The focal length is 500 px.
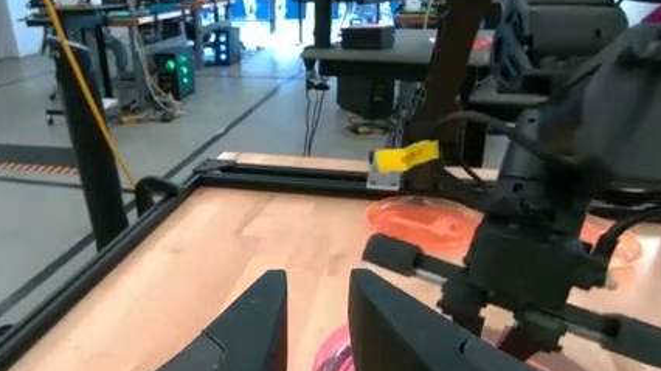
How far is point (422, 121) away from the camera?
73.8 centimetres

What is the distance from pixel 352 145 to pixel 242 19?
299.1 centimetres

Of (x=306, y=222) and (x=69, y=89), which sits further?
(x=69, y=89)

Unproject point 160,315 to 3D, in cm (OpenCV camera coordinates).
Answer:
(-18.4, 14.0, 51.8)

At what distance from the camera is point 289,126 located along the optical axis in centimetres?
421.7

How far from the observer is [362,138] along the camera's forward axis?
385.4cm

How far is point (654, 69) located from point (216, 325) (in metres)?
0.26

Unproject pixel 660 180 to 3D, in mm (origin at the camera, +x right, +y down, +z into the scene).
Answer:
(150, -2, 249)

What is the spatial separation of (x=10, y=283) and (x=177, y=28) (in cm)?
390.7

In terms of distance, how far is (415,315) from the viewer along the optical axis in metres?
0.08

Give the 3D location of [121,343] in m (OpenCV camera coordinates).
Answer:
(-0.209, 0.159, 0.475)

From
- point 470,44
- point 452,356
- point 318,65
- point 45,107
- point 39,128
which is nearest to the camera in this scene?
point 452,356

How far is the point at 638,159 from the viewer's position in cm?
25.0

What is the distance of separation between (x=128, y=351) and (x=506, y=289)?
35.7 centimetres

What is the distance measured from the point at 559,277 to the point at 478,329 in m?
0.07

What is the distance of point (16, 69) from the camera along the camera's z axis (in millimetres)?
6063

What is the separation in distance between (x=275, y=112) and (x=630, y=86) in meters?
4.47

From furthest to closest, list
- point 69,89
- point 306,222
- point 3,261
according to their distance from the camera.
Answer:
point 3,261 → point 69,89 → point 306,222

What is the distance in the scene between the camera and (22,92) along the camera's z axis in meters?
5.21

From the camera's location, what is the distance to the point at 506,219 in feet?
1.05

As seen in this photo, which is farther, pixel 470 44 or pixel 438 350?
pixel 470 44

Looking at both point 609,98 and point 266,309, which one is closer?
point 266,309

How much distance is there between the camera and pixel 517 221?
314mm
